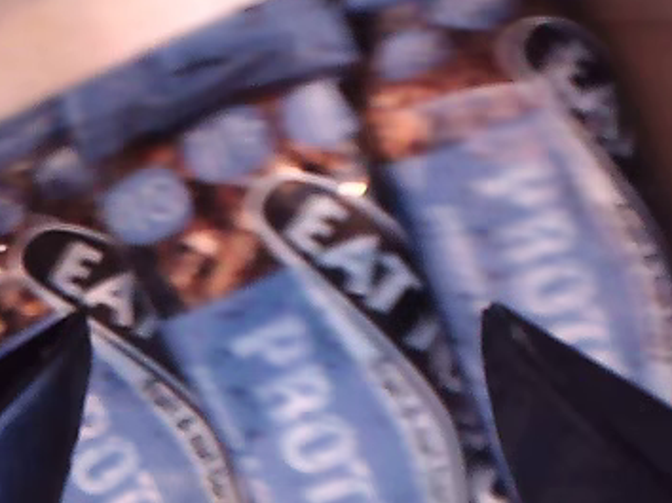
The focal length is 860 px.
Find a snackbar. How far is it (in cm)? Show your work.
Position in the image: (321, 426)
Edge pixels: (180, 365), (421, 284)
Apparent span = √((421 - 180)² + (365 - 284)²) = 254 px
Physical span ≈ 4.0 cm
Depth = focal length × physical span / apparent span = 860 × 4.0 / 254 = 13.5 cm
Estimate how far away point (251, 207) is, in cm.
12.9
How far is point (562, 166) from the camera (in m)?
0.133
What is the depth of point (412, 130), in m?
0.132
